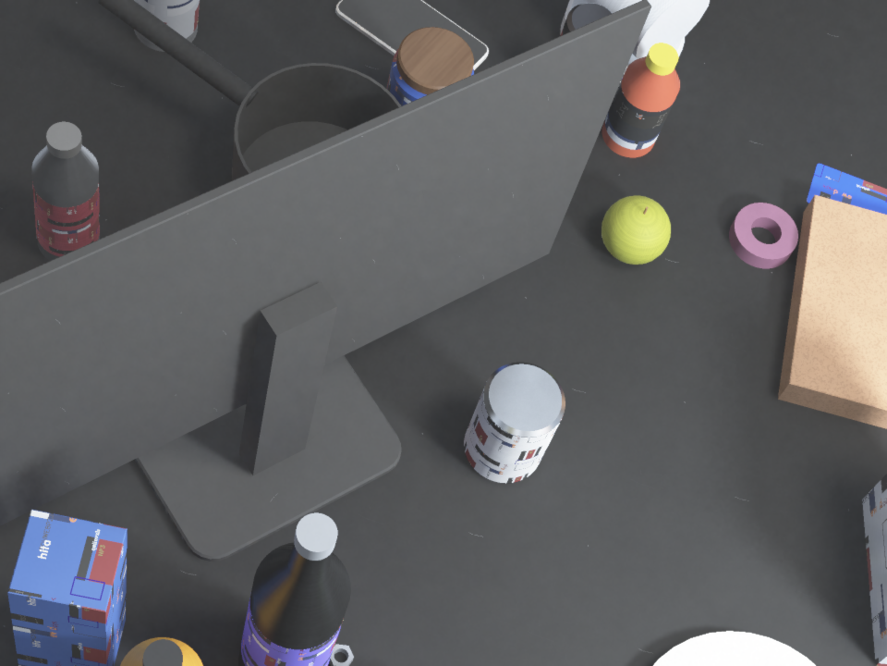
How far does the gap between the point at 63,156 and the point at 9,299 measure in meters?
0.431

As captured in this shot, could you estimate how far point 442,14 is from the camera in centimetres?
189.9

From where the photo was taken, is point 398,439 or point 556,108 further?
point 398,439

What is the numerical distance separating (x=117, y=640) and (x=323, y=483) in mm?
237

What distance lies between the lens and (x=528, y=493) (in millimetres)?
1659

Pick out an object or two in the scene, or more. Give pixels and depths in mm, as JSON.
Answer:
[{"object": "monitor", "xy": [273, 292], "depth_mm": 1376}, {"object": "box", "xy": [68, 592], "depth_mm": 1326}]

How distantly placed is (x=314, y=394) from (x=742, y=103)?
0.651 metres

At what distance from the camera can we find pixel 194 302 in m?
1.310

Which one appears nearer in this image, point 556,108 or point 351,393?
point 556,108

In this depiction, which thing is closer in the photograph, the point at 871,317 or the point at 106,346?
the point at 106,346

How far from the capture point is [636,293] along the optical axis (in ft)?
5.843

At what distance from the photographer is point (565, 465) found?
66.08 inches

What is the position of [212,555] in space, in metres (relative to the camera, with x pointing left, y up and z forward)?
(0.202, -0.195, 1.570)

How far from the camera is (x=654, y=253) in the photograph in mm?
1761

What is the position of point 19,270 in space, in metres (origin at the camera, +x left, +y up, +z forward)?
(0.398, 0.059, 1.683)

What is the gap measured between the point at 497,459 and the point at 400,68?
392mm

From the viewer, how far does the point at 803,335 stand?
174.7cm

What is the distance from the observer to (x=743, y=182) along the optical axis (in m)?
1.867
